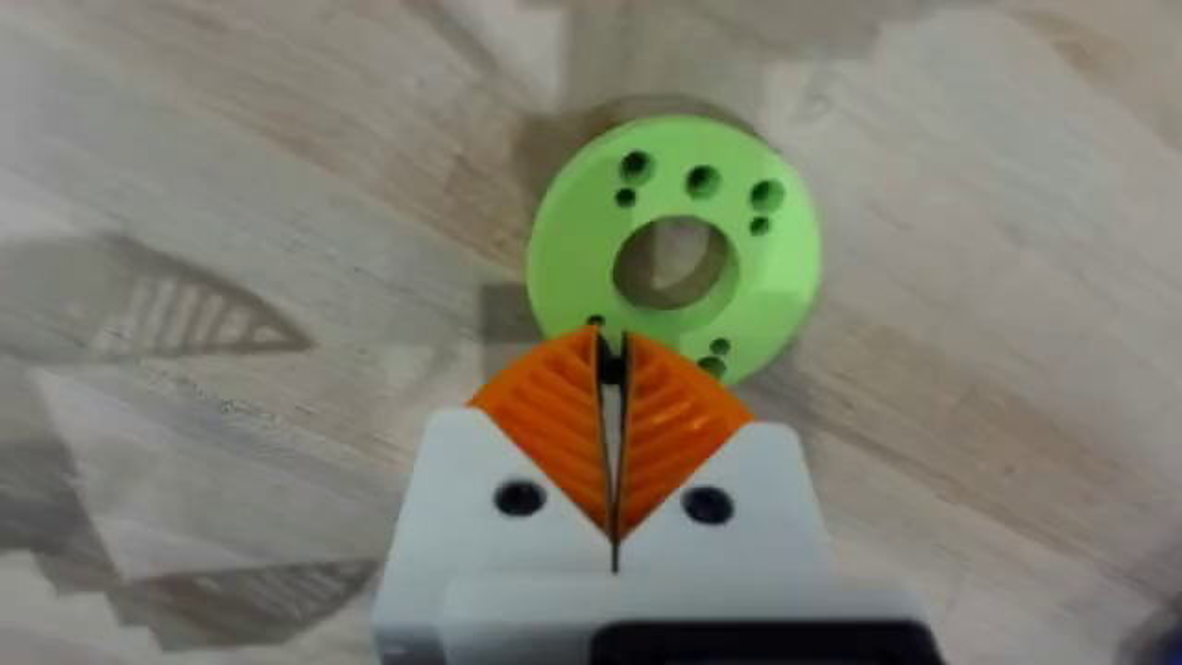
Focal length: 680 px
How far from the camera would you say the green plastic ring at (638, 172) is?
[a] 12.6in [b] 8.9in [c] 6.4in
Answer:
[c] 6.4in
